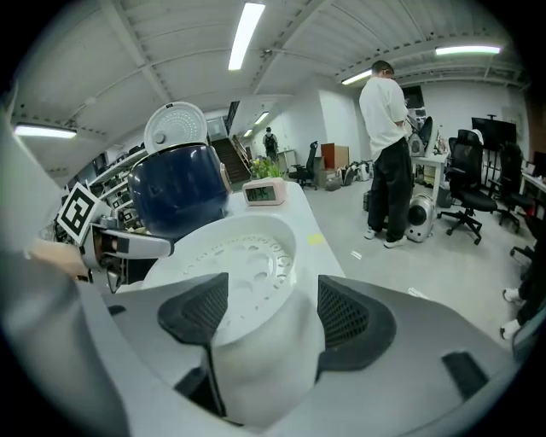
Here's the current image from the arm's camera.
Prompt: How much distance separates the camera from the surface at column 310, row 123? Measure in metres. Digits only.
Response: 2.91

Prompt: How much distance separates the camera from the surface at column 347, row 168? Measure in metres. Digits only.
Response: 2.71

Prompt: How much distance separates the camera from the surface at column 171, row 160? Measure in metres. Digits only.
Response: 0.21

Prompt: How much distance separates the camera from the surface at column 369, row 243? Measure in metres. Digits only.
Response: 1.02

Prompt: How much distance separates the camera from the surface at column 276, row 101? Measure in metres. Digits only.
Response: 3.57

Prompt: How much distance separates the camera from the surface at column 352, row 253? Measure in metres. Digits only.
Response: 0.99

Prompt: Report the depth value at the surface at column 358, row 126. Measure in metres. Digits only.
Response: 2.96

